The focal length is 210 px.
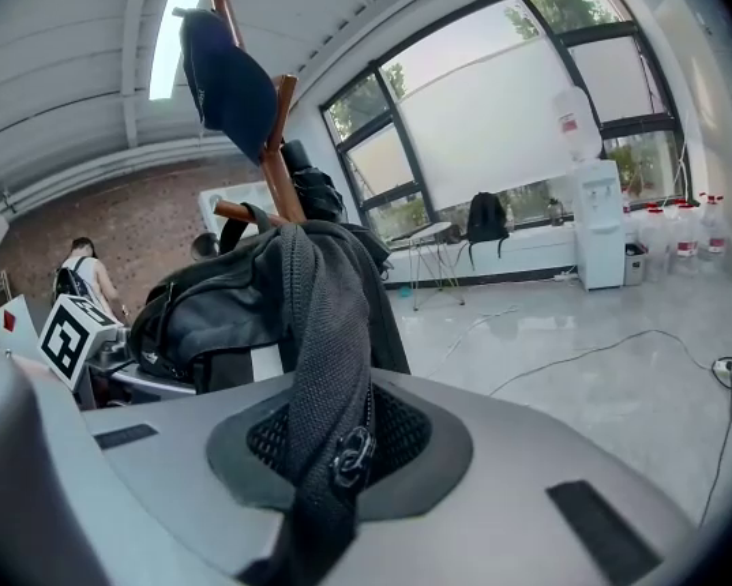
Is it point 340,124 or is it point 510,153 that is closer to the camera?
point 510,153

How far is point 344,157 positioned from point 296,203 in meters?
2.556

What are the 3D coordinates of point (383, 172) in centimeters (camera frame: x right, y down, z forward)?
(22.2, -137.6, 212.0)

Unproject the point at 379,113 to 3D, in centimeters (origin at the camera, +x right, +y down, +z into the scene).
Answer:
(18.3, -191.2, 173.5)

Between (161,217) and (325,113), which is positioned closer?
(161,217)

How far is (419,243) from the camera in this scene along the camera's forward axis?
7.024 feet

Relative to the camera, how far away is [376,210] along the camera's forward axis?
240.6cm

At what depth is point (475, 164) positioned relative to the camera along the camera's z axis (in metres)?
1.563

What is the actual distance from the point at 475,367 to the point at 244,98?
130.6 cm

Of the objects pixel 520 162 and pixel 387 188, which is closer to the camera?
pixel 520 162

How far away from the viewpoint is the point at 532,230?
1.436 metres

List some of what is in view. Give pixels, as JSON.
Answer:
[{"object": "dark mesh strap", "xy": [319, 331]}]

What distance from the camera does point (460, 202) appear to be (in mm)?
1820

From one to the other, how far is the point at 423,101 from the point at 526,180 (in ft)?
3.999

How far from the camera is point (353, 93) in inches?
68.07

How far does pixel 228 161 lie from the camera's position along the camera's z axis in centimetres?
210.0

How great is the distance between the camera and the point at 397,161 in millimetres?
1960

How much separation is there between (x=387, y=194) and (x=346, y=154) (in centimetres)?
76.5
